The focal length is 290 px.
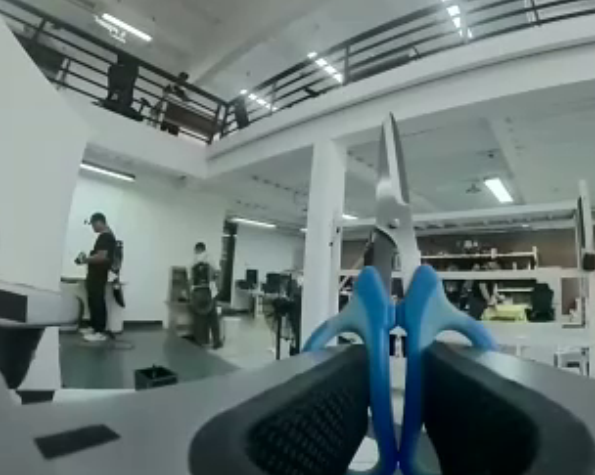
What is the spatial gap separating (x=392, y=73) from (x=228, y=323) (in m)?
5.402

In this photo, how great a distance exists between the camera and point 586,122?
5.893 feet

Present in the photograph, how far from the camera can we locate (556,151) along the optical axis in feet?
8.030

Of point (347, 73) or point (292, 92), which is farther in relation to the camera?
point (292, 92)

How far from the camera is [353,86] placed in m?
2.440

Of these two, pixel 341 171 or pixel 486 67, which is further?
pixel 341 171

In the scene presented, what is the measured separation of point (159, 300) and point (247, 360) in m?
1.939

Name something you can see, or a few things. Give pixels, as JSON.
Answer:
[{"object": "scissors", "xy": [370, 329]}]

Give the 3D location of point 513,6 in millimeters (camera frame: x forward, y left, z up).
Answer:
(1740, -1886, 2190)

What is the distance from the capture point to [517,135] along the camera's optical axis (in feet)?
7.755

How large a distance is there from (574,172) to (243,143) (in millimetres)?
4573

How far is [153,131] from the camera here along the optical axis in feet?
13.459

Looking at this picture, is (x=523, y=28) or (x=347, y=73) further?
(x=347, y=73)

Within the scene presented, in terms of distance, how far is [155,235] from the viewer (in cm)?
540.5

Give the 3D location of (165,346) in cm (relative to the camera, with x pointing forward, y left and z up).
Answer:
(419.2, 187.1, -151.4)

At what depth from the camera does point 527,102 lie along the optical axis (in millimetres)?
1495

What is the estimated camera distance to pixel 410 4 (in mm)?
4477

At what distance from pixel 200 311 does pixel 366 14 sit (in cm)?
658.1
